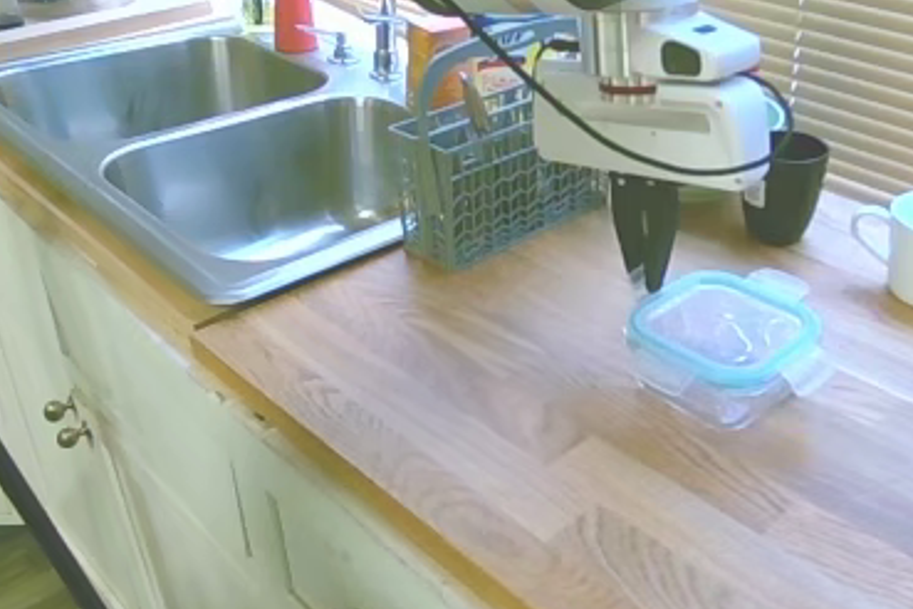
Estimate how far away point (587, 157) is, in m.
0.750
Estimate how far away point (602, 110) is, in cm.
72.6
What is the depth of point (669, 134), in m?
0.689
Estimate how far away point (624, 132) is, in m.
0.716
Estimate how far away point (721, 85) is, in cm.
64.1
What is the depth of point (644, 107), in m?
0.699
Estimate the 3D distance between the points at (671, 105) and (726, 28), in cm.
6.5
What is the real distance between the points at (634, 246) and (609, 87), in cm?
13.2
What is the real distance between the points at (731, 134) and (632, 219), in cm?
12.8
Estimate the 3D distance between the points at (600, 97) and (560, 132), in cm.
5.1
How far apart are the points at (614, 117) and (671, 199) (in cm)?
7.6
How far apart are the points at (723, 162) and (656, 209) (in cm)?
8.1
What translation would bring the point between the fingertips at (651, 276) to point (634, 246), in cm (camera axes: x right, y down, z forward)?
-1.5, -2.4, -1.4
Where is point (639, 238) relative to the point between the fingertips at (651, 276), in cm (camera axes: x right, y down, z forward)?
-1.1, -2.9, -1.7
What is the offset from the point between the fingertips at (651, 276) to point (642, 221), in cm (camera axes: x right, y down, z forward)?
-1.0, -4.3, -2.8
